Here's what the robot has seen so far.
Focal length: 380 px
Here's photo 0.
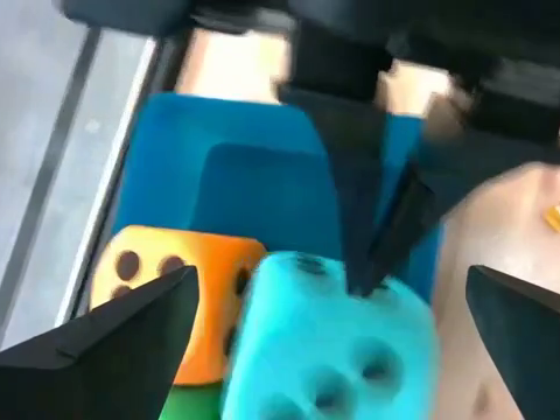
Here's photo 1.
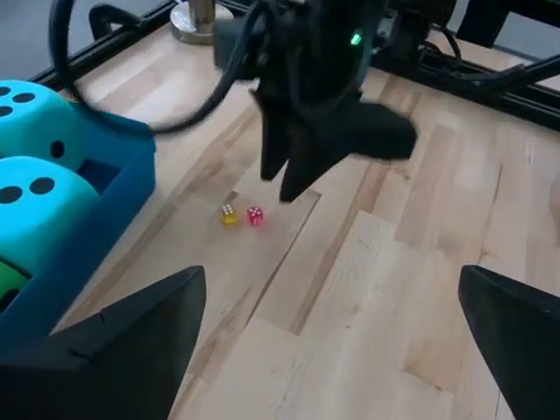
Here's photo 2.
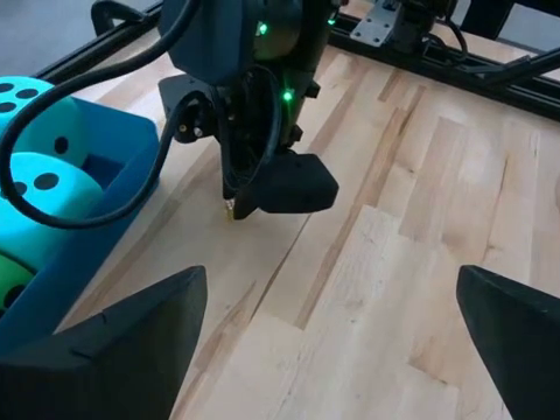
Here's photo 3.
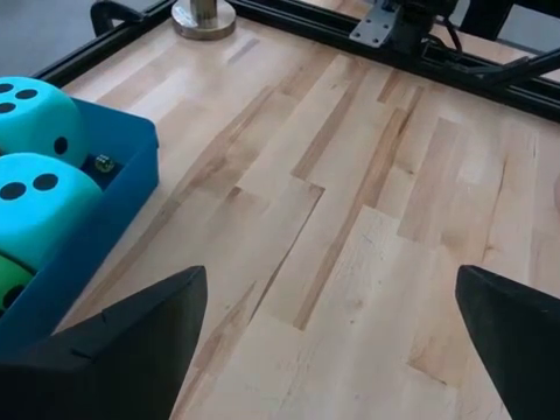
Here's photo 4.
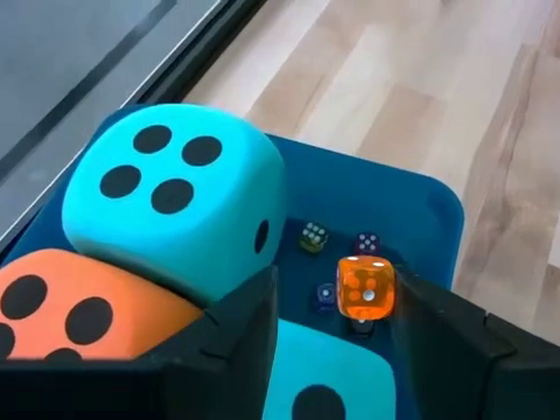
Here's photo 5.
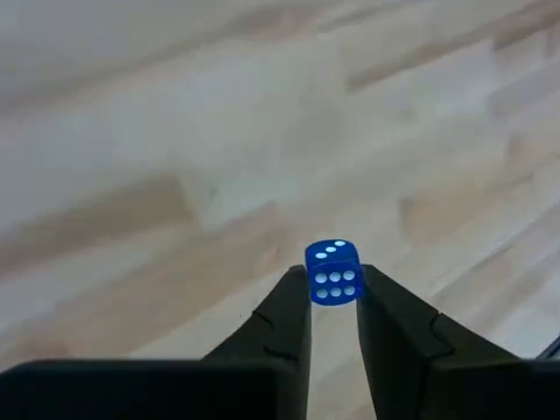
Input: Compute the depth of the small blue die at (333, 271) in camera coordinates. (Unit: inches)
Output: 3.9
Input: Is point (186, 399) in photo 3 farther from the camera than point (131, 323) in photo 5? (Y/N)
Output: Y.
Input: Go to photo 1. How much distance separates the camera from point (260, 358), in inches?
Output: 11.9
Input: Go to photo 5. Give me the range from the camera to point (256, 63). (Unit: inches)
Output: 9.1
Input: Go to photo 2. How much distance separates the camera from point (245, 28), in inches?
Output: 7.7
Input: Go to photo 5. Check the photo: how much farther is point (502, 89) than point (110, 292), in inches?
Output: 4.1
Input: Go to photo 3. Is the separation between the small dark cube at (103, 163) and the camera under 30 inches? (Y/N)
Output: Y.
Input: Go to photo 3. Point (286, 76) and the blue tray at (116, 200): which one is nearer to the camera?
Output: blue tray at (116, 200)
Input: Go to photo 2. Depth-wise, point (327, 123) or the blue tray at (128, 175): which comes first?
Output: blue tray at (128, 175)
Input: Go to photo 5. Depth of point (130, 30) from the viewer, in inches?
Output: 8.0
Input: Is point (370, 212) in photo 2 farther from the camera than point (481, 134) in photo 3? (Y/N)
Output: N.
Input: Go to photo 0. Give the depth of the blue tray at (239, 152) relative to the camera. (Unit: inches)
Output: 11.2
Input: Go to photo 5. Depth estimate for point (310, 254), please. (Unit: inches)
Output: 4.0
